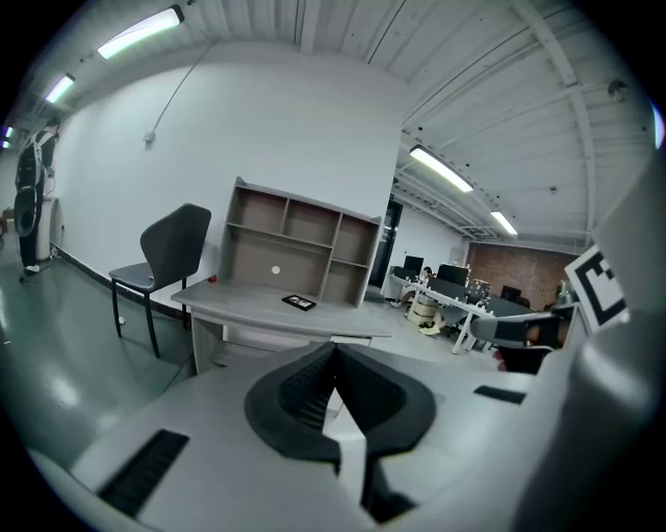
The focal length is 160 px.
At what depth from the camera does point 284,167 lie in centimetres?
88.0

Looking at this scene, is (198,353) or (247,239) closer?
(198,353)

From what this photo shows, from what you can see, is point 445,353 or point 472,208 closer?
point 445,353

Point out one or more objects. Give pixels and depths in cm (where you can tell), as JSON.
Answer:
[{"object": "counter", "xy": [234, 301], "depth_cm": 63.3}, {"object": "chair", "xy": [169, 241]}]

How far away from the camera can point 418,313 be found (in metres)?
2.921

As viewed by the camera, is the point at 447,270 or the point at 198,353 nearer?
the point at 198,353

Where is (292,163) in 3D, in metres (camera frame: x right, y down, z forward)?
(-0.251, -0.656, 0.885)

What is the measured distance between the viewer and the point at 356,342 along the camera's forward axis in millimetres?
684

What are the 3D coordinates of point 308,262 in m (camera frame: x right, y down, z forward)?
(-0.154, -0.023, 1.011)

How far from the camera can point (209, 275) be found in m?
0.879

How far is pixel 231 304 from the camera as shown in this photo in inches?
23.56

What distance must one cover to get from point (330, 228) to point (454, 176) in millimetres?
2075

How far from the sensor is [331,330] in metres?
0.638

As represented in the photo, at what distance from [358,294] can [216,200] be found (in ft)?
3.626

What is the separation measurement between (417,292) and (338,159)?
9.920 ft

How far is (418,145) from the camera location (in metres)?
1.464

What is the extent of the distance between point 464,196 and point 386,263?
2.604 meters

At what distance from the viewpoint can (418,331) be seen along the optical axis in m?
2.573
